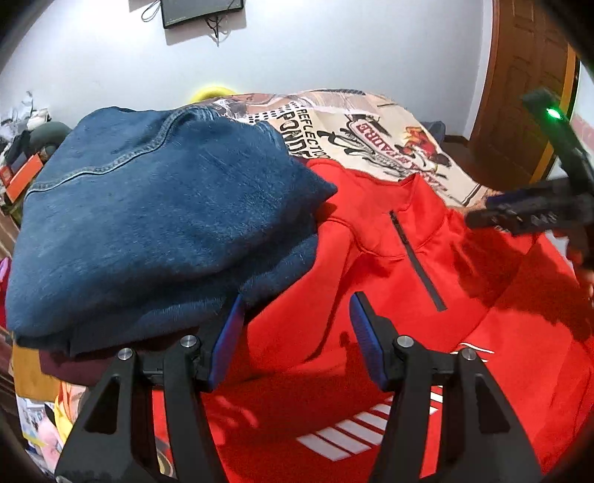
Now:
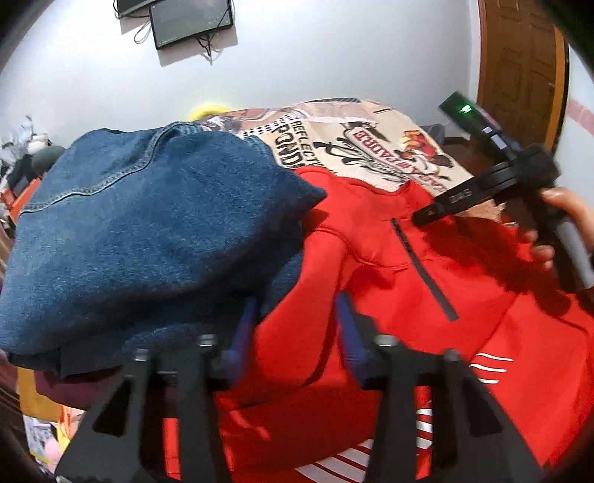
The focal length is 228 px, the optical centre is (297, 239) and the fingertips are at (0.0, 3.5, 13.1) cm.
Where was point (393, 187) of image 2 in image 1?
[393, 181]
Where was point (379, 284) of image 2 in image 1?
[377, 272]
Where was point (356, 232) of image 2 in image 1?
[359, 222]
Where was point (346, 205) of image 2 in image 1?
[352, 196]
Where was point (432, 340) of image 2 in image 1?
[420, 328]
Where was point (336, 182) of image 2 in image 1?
[344, 174]
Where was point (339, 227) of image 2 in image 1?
[345, 217]
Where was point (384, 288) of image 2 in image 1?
[381, 276]
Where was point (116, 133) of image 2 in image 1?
[126, 112]
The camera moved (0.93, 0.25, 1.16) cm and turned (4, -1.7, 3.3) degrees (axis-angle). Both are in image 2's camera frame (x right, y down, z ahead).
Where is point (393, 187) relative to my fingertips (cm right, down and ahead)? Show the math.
In image 1: (393, 181)
Lens distortion: small
Corrected for the turn = (393, 181) rotated by (-4, 1.7, -3.3) degrees = (396, 191)
Shift in y = 191 − 187 = 4 px, too small to triangulate
Estimated depth ≈ 28.0 cm
Right of the camera ≈ 12.8 cm
Down from the camera ≈ -6.9 cm
From the fingertips = (right, down, depth) − fingertips = (12.8, -6.9, 28.0) − (0.0, 3.5, 13.1) = (12.8, -10.4, 14.9) cm
Would closing now pinch that exact spot? no
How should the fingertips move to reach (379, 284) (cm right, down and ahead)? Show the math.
In image 1: (377, 272)
Lens distortion: small
Corrected for the turn = (377, 272) rotated by (-4, 1.7, -3.3) degrees = (388, 284)
Shift in x = 388 − 379 = 9 px, too small to triangulate
Estimated depth ≈ 17.3 cm
Right of the camera ≈ 6.6 cm
Down from the camera ≈ 3.6 cm
From the fingertips = (right, down, depth) − fingertips = (6.6, 3.6, 17.3) − (0.0, 3.5, 13.1) = (6.6, 0.1, 4.2) cm
Would closing now pinch that exact spot? no
